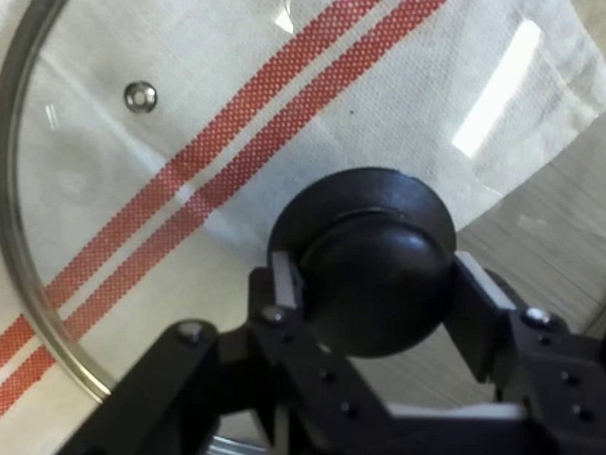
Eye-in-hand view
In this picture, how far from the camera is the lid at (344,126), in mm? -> about 181 millimetres
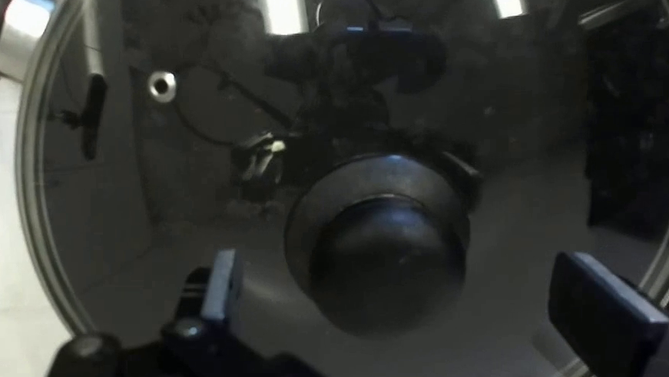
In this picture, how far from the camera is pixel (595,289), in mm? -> about 143 millimetres
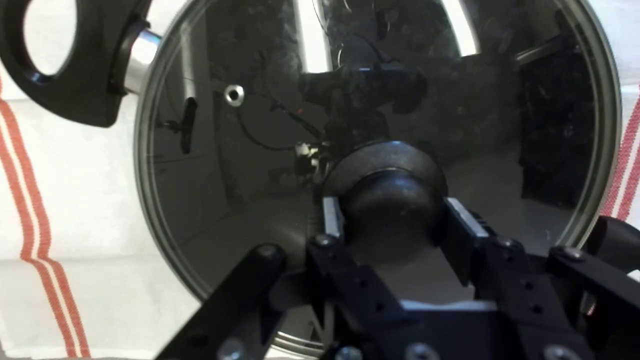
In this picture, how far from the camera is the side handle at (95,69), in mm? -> about 177 millimetres
